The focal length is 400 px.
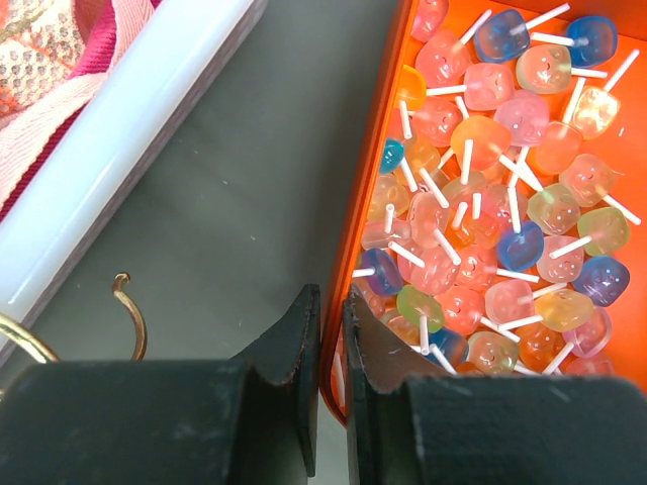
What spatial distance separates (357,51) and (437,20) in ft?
0.119

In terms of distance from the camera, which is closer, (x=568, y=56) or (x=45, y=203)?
(x=45, y=203)

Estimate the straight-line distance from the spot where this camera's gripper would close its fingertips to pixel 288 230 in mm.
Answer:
44

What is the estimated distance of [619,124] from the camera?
6.83 inches

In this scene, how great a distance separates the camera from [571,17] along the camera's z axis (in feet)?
0.551

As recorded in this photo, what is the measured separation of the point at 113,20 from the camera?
98 mm

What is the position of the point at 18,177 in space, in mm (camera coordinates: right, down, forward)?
(-67, -14, 84)

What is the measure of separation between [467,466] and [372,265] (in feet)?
0.459

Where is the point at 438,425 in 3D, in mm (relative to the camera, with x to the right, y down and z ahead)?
(9, 15, 32)

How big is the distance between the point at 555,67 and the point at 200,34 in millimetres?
156

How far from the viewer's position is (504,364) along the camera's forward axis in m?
0.174

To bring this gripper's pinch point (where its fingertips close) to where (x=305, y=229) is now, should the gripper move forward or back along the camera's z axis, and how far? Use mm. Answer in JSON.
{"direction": "forward", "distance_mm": 31}

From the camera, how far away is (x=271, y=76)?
0.582 ft

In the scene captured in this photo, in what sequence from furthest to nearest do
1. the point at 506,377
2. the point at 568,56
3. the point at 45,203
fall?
the point at 568,56 → the point at 45,203 → the point at 506,377

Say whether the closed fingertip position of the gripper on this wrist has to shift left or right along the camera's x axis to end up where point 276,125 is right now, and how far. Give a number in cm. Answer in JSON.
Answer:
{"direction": "left", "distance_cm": 2.4}

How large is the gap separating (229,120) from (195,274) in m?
0.071

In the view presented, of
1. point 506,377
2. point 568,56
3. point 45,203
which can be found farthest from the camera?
point 568,56

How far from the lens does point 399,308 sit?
6.64 inches

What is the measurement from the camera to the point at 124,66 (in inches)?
2.88

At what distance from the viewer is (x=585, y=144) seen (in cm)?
17.3

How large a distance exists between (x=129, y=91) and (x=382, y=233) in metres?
0.116

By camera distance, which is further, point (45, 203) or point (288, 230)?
point (288, 230)

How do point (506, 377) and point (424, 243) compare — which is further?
point (424, 243)

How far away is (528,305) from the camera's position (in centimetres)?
17.5

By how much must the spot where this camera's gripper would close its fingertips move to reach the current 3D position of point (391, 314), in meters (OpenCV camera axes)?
(0.026, 0.011, 0.019)

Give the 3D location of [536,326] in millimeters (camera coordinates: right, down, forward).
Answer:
(93, 37, 175)

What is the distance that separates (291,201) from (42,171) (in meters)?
0.112
